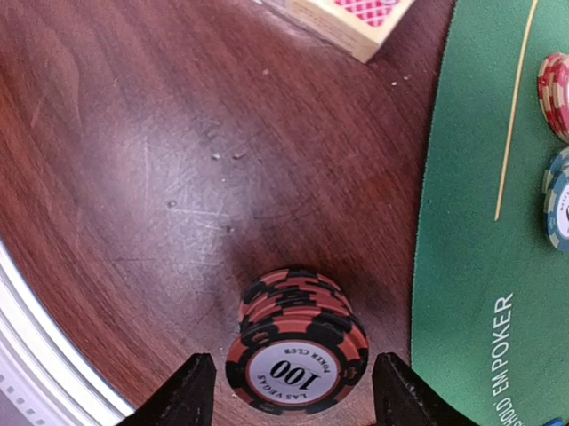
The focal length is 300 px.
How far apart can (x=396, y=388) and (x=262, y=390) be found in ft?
0.132

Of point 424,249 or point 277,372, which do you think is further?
point 424,249

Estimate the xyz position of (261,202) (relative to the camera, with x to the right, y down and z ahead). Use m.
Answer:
(-0.009, -0.003, 0.103)

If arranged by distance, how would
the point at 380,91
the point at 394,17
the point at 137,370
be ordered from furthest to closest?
the point at 137,370 → the point at 380,91 → the point at 394,17

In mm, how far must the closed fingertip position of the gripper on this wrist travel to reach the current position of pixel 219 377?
47

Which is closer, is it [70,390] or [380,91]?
[380,91]

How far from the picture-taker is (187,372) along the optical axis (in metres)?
0.079

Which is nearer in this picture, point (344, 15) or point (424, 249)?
point (344, 15)

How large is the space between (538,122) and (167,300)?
17.1 cm

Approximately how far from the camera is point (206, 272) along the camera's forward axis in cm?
10.8

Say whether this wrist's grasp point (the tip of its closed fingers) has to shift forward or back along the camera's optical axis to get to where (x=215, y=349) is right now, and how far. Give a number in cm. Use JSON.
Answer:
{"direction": "forward", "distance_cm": 2.3}

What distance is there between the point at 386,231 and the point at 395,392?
5.6 centimetres

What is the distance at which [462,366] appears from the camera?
11.5 centimetres

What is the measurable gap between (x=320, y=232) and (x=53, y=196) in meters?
0.114

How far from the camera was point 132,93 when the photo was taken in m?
0.096

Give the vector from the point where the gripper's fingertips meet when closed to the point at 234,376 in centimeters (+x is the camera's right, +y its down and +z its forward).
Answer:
(-1.8, -0.6, -1.4)

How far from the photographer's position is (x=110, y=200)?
103 millimetres

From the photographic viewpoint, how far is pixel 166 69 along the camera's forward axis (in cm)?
9.4

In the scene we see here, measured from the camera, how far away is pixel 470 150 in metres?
0.097

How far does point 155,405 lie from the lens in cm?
6.0

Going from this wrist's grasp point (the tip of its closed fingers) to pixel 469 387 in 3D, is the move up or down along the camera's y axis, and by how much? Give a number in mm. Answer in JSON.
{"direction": "down", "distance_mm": 37}

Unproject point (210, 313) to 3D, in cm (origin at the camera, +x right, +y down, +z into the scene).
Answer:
(-3.1, 4.1, 11.2)

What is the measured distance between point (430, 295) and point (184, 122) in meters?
0.114

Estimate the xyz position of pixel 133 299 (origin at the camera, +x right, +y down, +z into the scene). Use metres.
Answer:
(-0.065, 0.037, 0.111)

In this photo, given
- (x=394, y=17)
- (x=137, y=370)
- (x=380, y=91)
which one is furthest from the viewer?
(x=137, y=370)

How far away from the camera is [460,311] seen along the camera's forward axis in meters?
0.109

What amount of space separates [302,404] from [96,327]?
10.1cm
